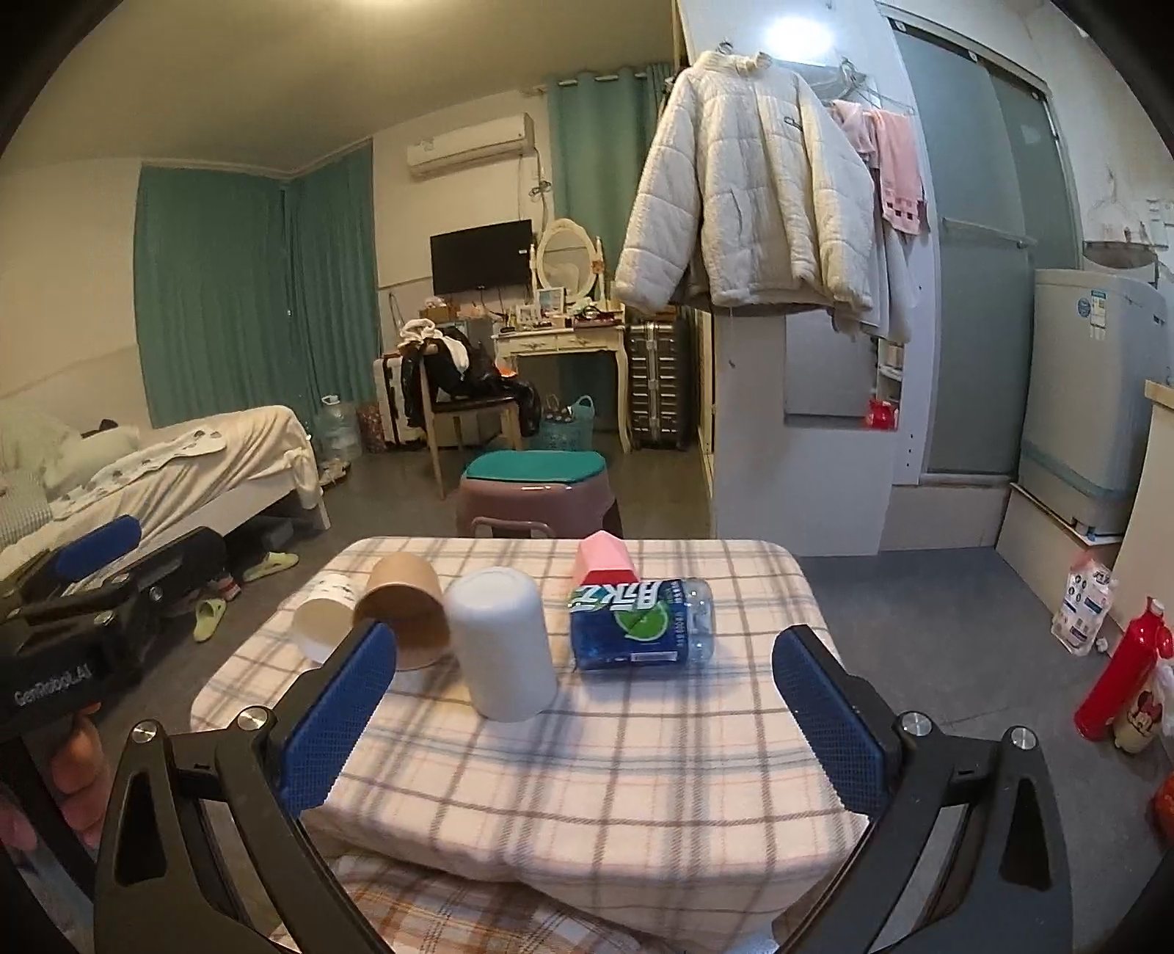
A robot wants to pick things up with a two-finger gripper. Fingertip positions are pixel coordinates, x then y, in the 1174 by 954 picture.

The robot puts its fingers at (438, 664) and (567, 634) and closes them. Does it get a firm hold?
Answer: No

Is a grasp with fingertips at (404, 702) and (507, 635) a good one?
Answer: No

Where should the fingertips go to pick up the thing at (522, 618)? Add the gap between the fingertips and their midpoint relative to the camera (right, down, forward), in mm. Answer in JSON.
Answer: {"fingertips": [[437, 637], [558, 612]], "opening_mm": 89, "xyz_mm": [-63, 93, 307]}

